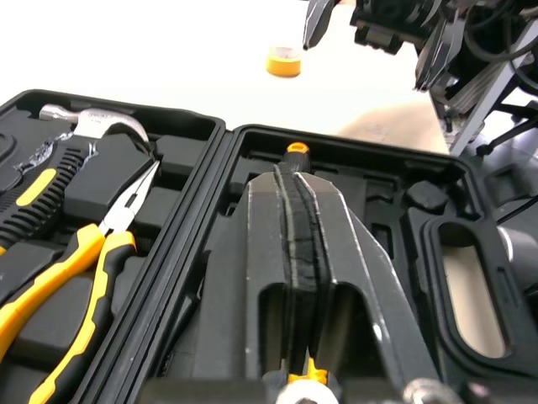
The small yellow roll less wide than 4 inches? Answer yes or no.
=> yes
